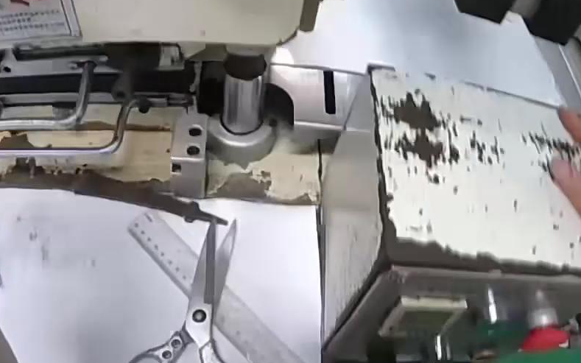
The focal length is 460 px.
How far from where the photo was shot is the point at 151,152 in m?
0.443

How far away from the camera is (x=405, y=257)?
0.241 m

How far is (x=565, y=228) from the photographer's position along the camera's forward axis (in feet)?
0.885

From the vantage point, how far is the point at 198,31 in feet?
0.982

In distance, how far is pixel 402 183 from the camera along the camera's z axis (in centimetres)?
26.5
